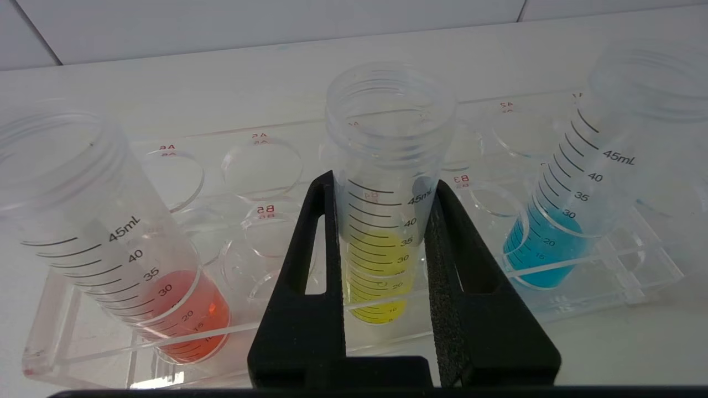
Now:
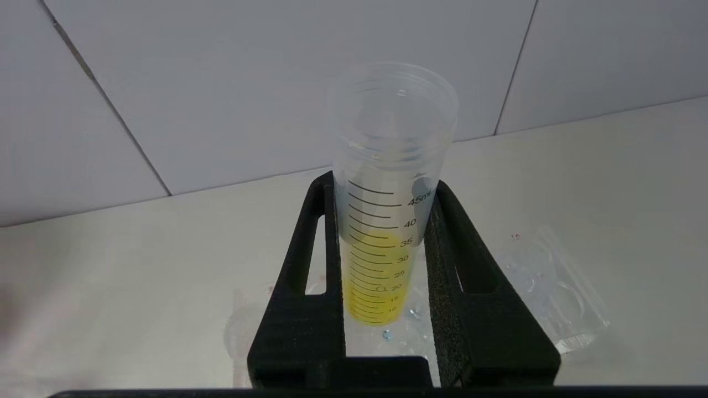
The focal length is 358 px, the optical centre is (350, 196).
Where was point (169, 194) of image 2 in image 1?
[59, 64]
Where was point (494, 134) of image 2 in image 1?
[518, 20]
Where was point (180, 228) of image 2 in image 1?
[68, 104]
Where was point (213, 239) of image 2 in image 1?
[115, 120]
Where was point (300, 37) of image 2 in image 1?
out of view
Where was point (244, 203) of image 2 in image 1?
[169, 78]
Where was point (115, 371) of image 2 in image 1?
out of view
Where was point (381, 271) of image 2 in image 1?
moved
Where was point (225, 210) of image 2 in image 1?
[140, 85]
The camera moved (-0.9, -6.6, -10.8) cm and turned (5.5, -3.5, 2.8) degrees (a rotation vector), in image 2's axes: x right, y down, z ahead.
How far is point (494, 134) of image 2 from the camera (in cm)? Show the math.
In image 1: (518, 20)
Lens distortion: small
Without the rotation = (518, 20) rotated by (-5.5, 3.5, -2.8) degrees = (530, 48)
Parallax in y = 48 - 134 = -86 px
Pixels from centre = 48 - 196 = -148 px
Depth = (focal length × move down - pixels from centre × move ahead) / parallax = (358 × (-6.6) - (-148) × (-10.8)) / (-86) = (-2362.8 - 1598.4) / (-86) = -3961.2 / (-86) = 46.1 cm
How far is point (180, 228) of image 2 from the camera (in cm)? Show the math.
In image 1: (68, 104)
Lens distortion: small
Without the rotation = (68, 104) rotated by (-5.5, 3.5, -2.8) degrees = (103, 155)
Parallax in x = 103 - 180 = -77 px
Pixels from centre = 103 - 350 = -247 px
Depth = (focal length × move right - pixels from centre × move ahead) / parallax = (358 × (-0.9) - (-247) × (-10.8)) / (-77) = (-322.2 - 2667.6) / (-77) = -2989.8 / (-77) = 38.8 cm
